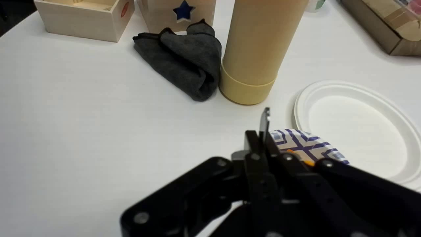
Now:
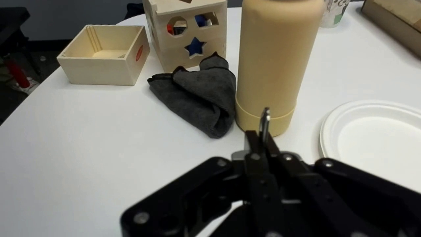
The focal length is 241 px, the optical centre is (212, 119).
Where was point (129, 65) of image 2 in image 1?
[114, 19]
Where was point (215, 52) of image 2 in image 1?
[202, 19]
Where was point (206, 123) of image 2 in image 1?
[191, 85]
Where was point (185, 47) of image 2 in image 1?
[174, 10]
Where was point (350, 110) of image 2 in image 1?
[323, 87]
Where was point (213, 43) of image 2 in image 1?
[202, 10]
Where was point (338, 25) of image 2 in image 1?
[319, 11]
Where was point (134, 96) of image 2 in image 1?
[117, 53]
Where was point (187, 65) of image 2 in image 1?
[174, 29]
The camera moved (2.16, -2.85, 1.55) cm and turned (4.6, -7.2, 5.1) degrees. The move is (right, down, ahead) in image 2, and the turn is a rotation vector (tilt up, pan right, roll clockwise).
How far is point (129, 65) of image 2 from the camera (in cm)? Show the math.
Same point in image 1: (114, 19)
Lens distortion: small
Without the rotation = (114, 19) rotated by (-4.6, 7.2, -5.1) degrees = (143, 52)
Parallax in x = 143 − 129 = 14 px
Pixels from centre = 143 − 212 = -69 px
Depth = (focal length × move right − pixels from centre × move ahead) ÷ parallax = (241 × 2.16 − (-69) × 1.55) ÷ 14 = (520.56 − (-106.95)) ÷ 14 = 627.51 ÷ 14 = 44.8 cm
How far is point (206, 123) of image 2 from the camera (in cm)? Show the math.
Same point in image 1: (191, 85)
Lens distortion: small
Without the rotation = (191, 85) rotated by (-4.6, 7.2, -5.1) degrees = (219, 105)
Parallax in y = 105 − 123 = -18 px
Pixels from centre = 105 − 119 = -14 px
Depth = (focal length × move down − pixels from centre × move ahead) ÷ parallax = (241 × (-2.85) − (-14) × 1.55) ÷ (-18) = (-686.85 − (-21.7)) ÷ (-18) = -665.15 ÷ (-18) = 37.0 cm
